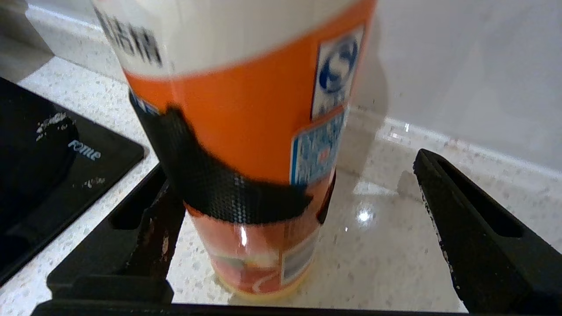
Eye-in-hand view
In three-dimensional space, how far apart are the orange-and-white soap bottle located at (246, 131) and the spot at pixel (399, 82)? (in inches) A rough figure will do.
Looks like 6 in.

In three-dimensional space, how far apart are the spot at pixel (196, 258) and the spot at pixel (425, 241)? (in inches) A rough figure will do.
Looks like 5 in.

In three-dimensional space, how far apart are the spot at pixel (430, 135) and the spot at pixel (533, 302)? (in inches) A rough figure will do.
Looks like 5 in.

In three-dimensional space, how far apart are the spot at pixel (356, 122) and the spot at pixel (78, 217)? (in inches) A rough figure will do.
Looks like 8 in.

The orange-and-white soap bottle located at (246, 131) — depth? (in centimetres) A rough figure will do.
6 cm, roughly.

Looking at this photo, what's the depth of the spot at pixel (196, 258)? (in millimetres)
I'd say 166 mm.

